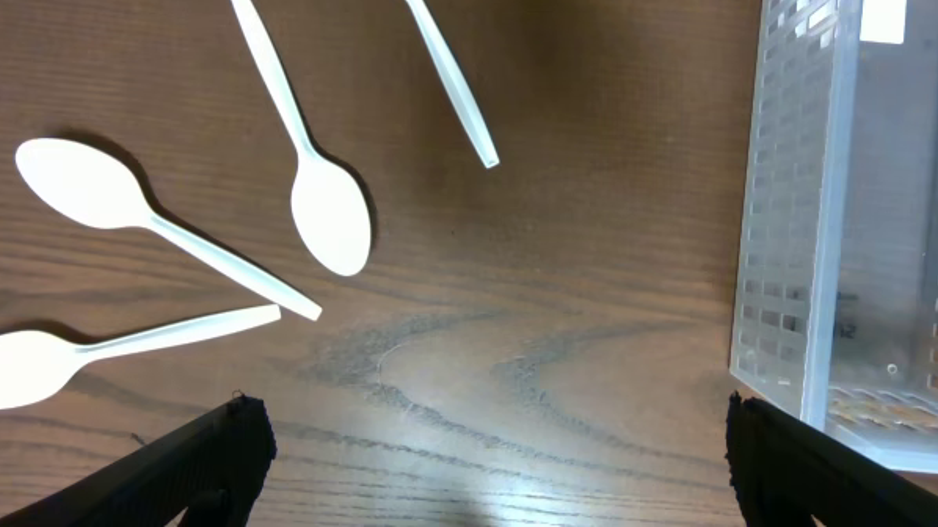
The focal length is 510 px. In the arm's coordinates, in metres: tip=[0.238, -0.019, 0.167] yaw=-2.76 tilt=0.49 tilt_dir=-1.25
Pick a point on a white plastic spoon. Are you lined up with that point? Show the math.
White plastic spoon: at (35, 361)
Where the gripper would land: (481, 317)
Offset right in the image ≈ -0.238 m
Offset up in the image ≈ -0.026 m
Image right, in the arm's axes = (cos(yaw), sin(yaw)) = (cos(-2.76), sin(-2.76)) = (-0.928, -0.372)
Image up, in the arm's axes = (-sin(yaw), cos(yaw)) = (0.372, -0.928)
Move = offset right · image right + offset up · image up = -0.238 · (-0.928, -0.372) + (-0.026) · (0.372, -0.928) = (0.211, 0.113) m
Goal = tip + move = (0.238, -0.019) + (0.211, 0.113) = (0.449, 0.094) m
Distance to move = √(0.211² + 0.113²) = 0.239 m
Lined up (within 0.02 m)? 0.239 ≥ 0.02, so no
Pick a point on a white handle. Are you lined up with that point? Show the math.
White handle: at (226, 262)
Where the gripper would land: (481, 317)
Offset right in the image ≈ -0.138 m
Offset up in the image ≈ 0.027 m
Image right, in the arm's axes = (cos(yaw), sin(yaw)) = (cos(-2.76), sin(-2.76)) = (-0.928, -0.372)
Image up, in the arm's axes = (-sin(yaw), cos(yaw)) = (0.372, -0.928)
Move = offset right · image right + offset up · image up = -0.138 · (-0.928, -0.372) + 0.027 · (0.372, -0.928) = (0.138, 0.026) m
Goal = tip + move = (0.238, -0.019) + (0.138, 0.026) = (0.376, 0.007) m
Distance to move = √(0.138² + 0.026²) = 0.140 m
Lined up (within 0.02 m)? 0.140 ≥ 0.02, so no
